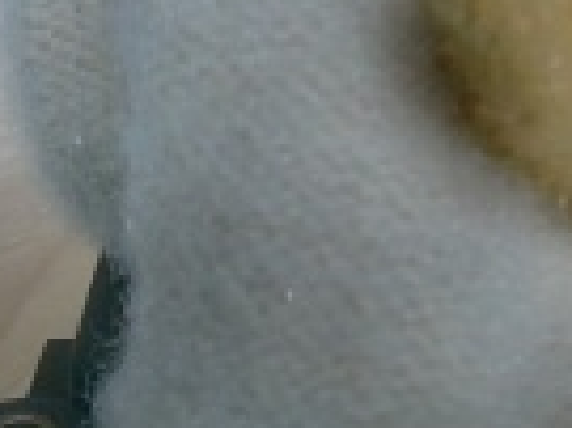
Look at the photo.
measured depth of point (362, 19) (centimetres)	7
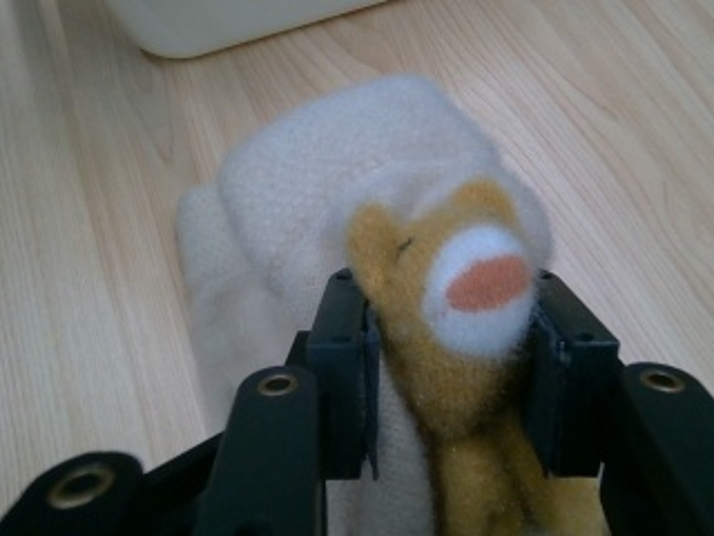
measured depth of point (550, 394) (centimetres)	7
